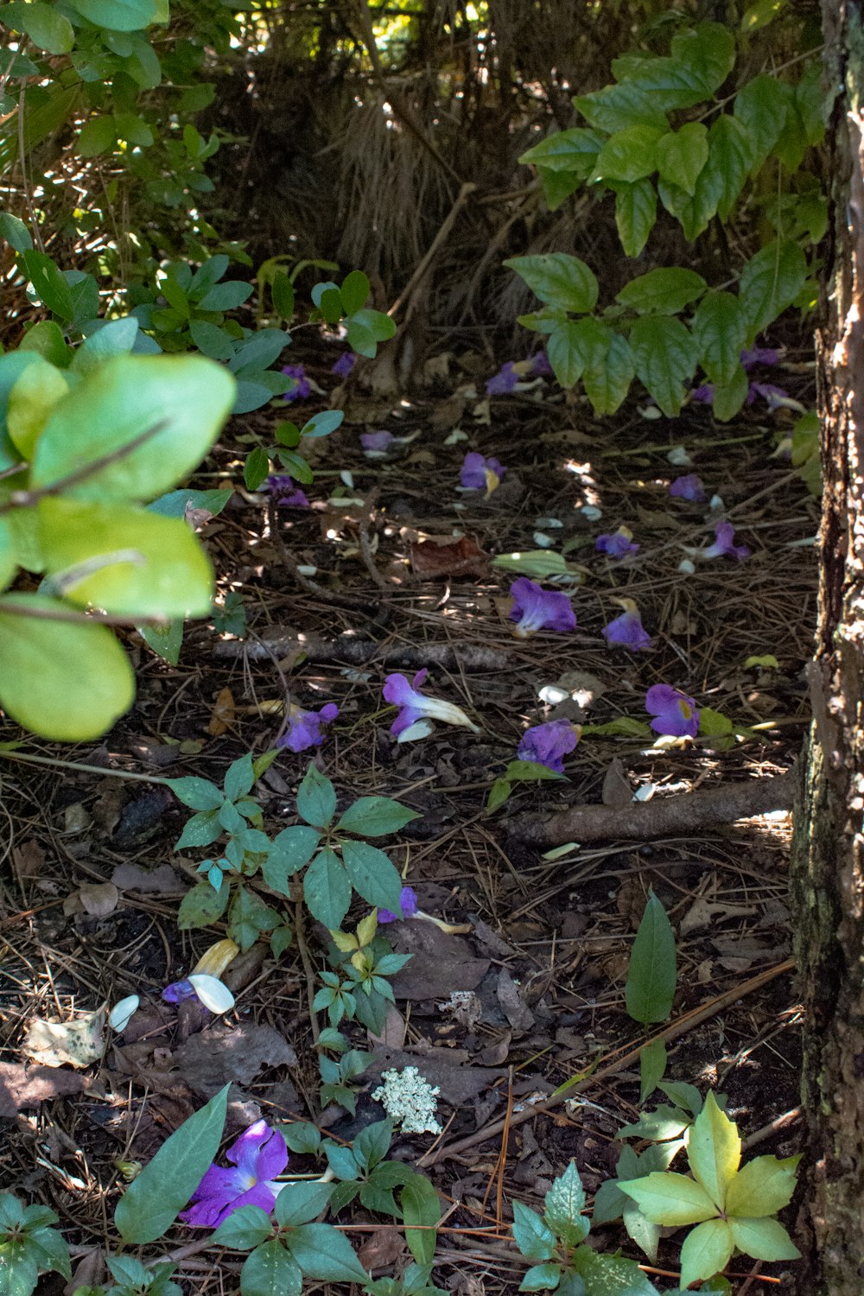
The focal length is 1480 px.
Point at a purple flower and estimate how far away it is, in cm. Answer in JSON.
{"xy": [240, 1179], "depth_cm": 82.6}
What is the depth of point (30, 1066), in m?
0.872
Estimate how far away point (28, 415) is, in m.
0.516
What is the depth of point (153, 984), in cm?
94.5
